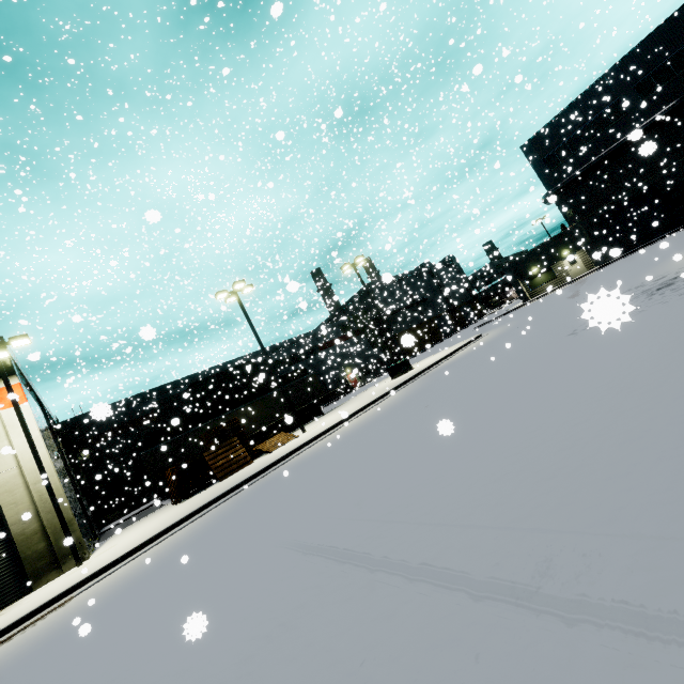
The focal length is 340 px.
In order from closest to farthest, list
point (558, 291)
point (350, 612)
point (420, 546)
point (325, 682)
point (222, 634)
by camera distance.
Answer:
point (325, 682) → point (350, 612) → point (420, 546) → point (222, 634) → point (558, 291)

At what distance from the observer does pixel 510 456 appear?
434 cm

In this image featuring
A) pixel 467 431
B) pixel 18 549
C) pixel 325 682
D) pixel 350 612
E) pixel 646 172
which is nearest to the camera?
pixel 325 682

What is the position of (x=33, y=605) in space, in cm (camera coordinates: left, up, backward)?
(909, -777, -1009)

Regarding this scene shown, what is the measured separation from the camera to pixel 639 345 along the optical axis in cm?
593

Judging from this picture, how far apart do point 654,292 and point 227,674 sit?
1269 cm

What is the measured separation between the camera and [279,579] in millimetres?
4273

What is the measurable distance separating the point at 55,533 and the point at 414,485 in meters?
17.4

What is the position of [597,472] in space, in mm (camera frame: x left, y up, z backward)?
(-2330, -1192, -3113)

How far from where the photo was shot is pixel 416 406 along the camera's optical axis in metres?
11.4

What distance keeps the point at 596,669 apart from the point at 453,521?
1.93 meters

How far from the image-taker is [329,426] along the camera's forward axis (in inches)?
642

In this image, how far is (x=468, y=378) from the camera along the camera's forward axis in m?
11.5

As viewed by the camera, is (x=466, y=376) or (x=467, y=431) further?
(x=466, y=376)

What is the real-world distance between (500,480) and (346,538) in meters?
2.08

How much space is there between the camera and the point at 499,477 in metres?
3.97

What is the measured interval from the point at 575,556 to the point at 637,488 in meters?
0.84

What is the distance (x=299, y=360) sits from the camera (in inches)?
1975

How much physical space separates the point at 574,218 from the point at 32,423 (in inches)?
1787

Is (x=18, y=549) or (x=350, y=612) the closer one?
(x=350, y=612)

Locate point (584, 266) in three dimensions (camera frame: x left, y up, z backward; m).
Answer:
(-25.28, 7.87, -35.72)

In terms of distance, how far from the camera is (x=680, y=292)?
8.17 meters

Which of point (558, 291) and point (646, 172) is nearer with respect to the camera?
point (558, 291)
